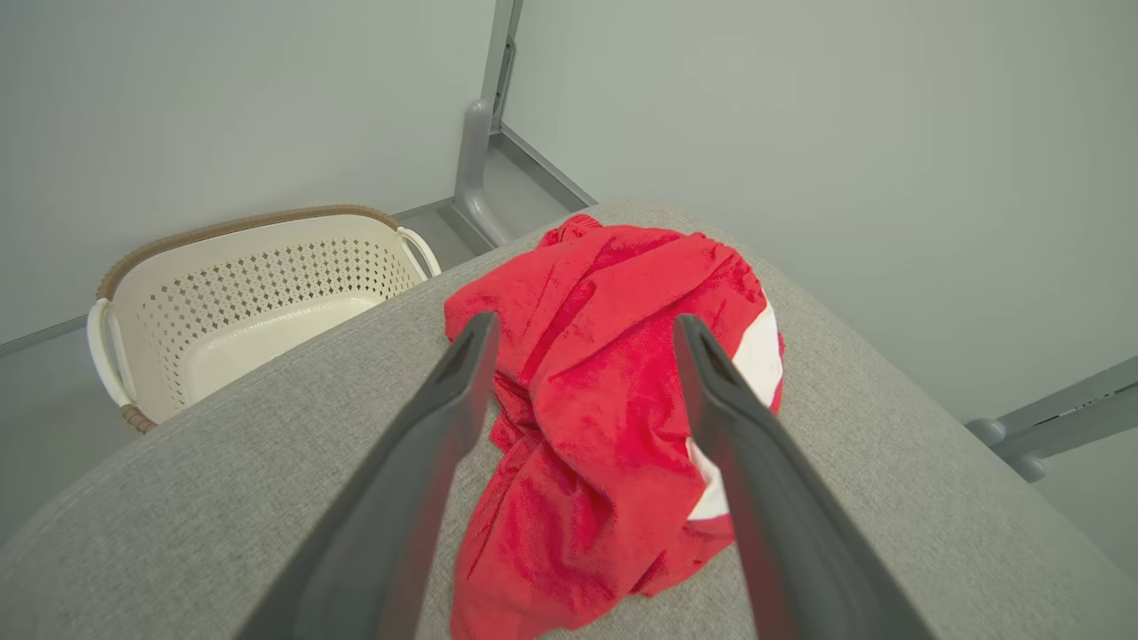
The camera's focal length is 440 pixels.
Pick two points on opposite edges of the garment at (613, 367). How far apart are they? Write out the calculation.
Actual span ≈ 16.5 cm
Endpoints: (610, 227), (619, 601)
Span in the image = √((619 - 610)² + (601 - 227)²) = 374 px
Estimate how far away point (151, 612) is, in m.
0.143
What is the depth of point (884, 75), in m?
0.481
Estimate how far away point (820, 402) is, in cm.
27.8
